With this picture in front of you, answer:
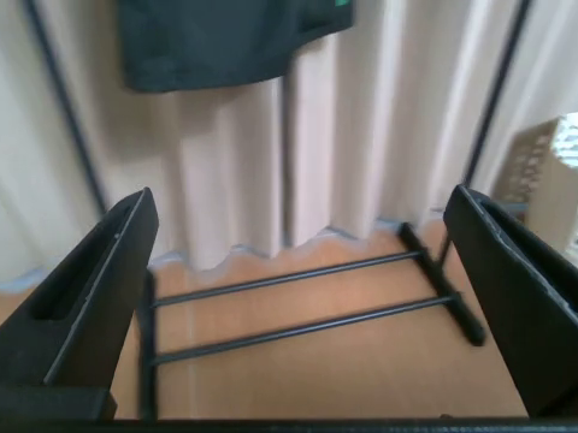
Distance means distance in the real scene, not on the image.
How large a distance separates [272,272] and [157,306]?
0.318 meters

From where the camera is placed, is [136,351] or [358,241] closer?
[136,351]

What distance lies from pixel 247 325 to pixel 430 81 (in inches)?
28.23

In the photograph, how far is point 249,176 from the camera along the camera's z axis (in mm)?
961

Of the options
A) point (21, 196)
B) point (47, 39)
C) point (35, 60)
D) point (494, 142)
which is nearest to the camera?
point (47, 39)

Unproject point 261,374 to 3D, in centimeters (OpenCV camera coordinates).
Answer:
(-6.0, 34.6, 86.3)

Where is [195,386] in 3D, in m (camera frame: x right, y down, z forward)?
(-0.202, 0.367, 0.844)

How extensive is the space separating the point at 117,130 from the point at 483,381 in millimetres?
943

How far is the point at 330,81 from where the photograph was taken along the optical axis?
87.6 centimetres

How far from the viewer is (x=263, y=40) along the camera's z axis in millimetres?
499

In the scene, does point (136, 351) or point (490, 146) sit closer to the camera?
point (136, 351)

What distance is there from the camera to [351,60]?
0.847m

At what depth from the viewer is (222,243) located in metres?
1.085

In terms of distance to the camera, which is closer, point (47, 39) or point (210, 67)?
point (210, 67)

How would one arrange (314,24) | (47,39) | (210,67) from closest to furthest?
(210,67) < (47,39) < (314,24)

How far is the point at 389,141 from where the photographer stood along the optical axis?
101.7 cm

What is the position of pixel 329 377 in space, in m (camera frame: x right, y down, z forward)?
(0.087, 0.348, 0.860)

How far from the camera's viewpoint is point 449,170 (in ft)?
3.835

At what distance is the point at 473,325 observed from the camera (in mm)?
923

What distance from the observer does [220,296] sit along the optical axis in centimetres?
103.3

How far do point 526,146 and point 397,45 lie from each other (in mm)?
574

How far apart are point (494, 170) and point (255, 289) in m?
0.738

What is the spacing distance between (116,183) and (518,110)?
0.995m
